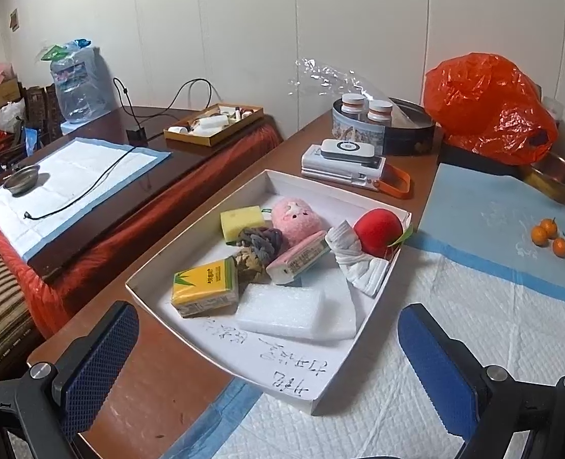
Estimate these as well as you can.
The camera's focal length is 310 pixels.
Question: From this vantage point, how far off is the yellow sponge seen at <243, 223> (inches)?
Answer: around 16.8 inches

Question: Give me the depth of the white cloth seen at <356, 258>. Answer in inches.
Answer: around 13.9 inches

Question: Say the depth of point <35, 173>. Answer in inches.
Answer: around 29.8 inches

Question: How much distance lies between the yellow tissue pack seen at <204, 288> and the red plush apple seen at <379, 232>, point to point (inches)?
Answer: around 8.4 inches

Question: Tell me how much more distant the pink plush seen at <299, 218> is than point <393, 359>. Answer in inches.
Answer: around 4.7 inches

Question: depth of the yellow tissue pack seen at <204, 288>
Answer in inches.
Answer: around 12.9 inches

Question: For point <345, 113> and point <240, 285>, which is farther from the camera?
Answer: point <345, 113>

Question: I need to know which of point <466, 44> and the red plush apple seen at <379, 232> is farther from the camera.
Answer: point <466, 44>

